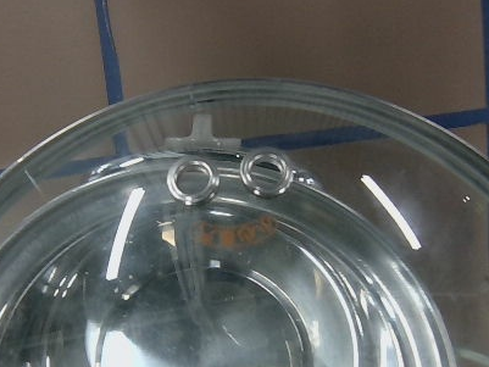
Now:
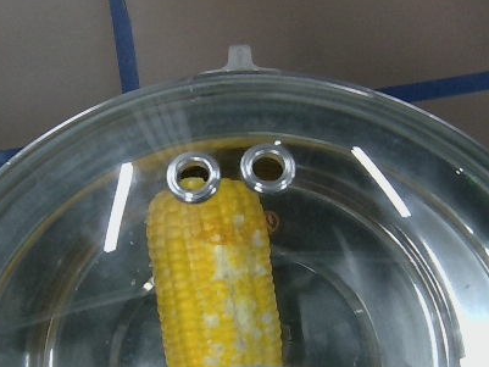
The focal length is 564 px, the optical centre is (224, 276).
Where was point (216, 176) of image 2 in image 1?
moved
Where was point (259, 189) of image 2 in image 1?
moved
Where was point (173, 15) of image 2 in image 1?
[155, 40]
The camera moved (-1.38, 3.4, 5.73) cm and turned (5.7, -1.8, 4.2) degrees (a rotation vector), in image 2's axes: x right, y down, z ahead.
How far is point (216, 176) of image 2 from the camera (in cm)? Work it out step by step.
In image 1: it moved, so can't triangulate
Depth ≈ 20.7 cm
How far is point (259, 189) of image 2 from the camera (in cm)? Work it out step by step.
In image 1: it moved, so can't triangulate
Depth ≈ 21.5 cm
